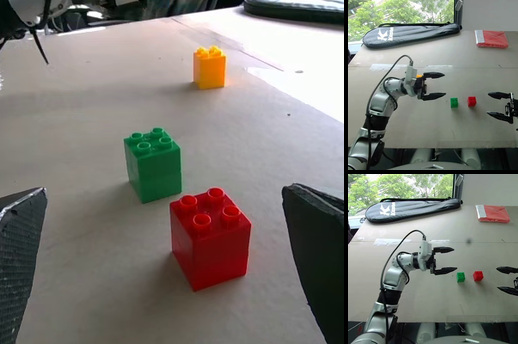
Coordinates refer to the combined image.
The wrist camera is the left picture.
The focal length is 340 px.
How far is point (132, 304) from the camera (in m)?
0.17
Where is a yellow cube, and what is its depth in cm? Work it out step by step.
Pixel: (209, 67)
Endpoints: (210, 47), (210, 89)
Size in the image = 89 − 47 = 42 px
True size ≈ 4.8 cm
Distance = focal length × true size / size in the image = 340 × 4.8 / 42 = 38.9 cm
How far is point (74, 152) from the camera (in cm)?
30.4
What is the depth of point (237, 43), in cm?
53.6
